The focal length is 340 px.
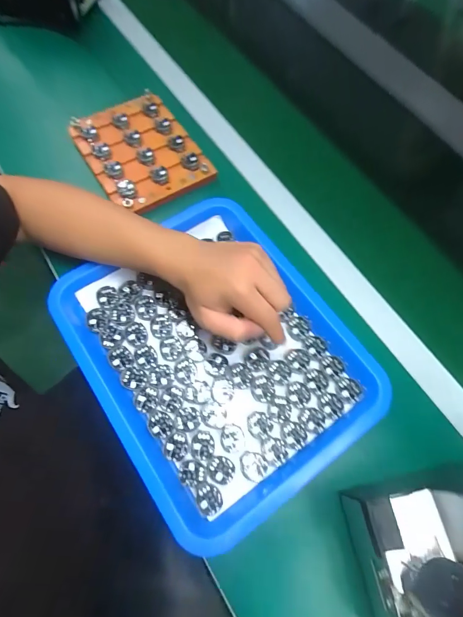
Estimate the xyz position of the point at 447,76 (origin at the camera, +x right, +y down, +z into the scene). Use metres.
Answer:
(0.471, -0.506, 0.741)

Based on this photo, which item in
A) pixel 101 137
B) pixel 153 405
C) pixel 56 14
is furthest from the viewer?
pixel 56 14

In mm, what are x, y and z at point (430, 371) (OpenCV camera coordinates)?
(241, 77, 412)

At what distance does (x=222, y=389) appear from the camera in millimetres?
377

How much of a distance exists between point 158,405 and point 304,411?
6.27 inches

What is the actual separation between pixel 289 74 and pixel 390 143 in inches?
15.39

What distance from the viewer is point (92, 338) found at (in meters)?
0.394

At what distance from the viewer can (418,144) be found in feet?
3.453

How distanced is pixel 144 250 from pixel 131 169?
197mm

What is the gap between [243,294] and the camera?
304 millimetres

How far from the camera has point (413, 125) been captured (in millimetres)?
1001

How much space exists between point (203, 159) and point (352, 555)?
0.510m

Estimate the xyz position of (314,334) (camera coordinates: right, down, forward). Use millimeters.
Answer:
(98, 31, 403)

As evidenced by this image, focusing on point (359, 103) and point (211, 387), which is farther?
point (359, 103)

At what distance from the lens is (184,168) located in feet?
1.607

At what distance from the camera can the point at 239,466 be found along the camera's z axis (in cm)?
34.6

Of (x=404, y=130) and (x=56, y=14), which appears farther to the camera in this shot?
(x=404, y=130)

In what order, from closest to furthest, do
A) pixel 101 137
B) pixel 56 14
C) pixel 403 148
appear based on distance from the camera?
pixel 101 137
pixel 56 14
pixel 403 148

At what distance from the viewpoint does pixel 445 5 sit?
883 mm

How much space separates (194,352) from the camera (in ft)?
1.284

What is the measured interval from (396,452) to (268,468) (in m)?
0.156

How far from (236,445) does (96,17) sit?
77.9 cm

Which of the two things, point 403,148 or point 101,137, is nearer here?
point 101,137
